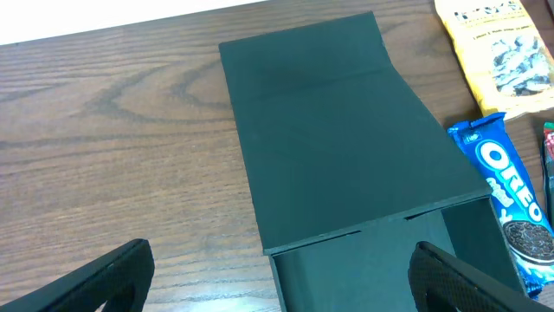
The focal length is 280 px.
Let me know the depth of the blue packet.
approx. 29.8 cm
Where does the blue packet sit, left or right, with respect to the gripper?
right
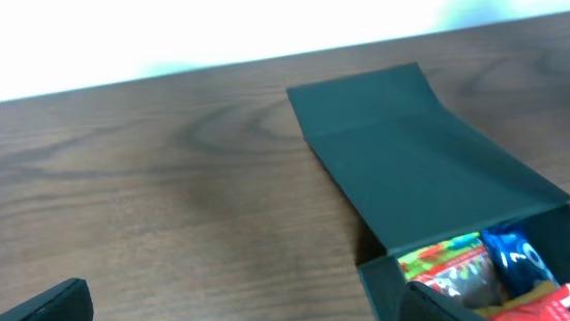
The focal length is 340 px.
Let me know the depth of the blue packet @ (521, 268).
approx. 33.5 cm
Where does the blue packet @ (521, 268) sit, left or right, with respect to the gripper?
right
